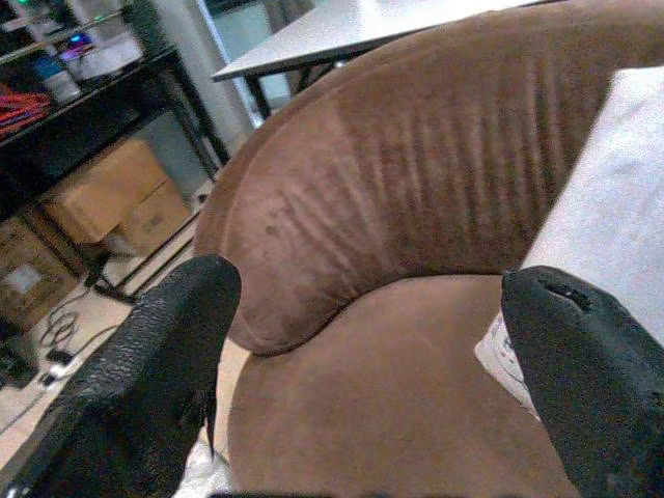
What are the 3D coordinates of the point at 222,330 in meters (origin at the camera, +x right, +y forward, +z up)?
(-0.025, 0.090, -0.017)

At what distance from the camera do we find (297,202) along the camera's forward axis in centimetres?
67.8

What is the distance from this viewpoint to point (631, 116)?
1.332 ft

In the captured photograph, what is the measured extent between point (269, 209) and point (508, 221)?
369 mm

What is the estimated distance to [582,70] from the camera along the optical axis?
0.545 m

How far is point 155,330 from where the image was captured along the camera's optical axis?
0.220 feet

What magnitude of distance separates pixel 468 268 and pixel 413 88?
0.308 m

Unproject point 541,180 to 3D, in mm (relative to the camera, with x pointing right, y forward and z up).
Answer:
(288, 598, 99)

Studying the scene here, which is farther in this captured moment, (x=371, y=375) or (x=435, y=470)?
(x=371, y=375)

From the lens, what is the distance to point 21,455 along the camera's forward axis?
0.064 m

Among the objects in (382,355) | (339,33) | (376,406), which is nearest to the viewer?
(376,406)

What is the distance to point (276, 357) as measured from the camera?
2.387ft

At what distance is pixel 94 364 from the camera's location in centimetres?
6.4

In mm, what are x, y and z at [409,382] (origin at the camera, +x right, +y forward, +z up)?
(98, 580, -182)

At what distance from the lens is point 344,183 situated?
0.692m

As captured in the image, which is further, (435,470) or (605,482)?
(435,470)

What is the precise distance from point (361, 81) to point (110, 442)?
688mm

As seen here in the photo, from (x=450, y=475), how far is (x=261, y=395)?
12.52 inches

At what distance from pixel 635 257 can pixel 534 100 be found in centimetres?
30.2

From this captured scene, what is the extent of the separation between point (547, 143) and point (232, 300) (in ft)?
1.960

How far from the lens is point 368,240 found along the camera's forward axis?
72.8 cm

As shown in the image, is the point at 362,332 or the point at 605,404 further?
the point at 362,332

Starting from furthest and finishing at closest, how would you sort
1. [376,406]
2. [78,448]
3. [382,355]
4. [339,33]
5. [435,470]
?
1. [339,33]
2. [382,355]
3. [376,406]
4. [435,470]
5. [78,448]
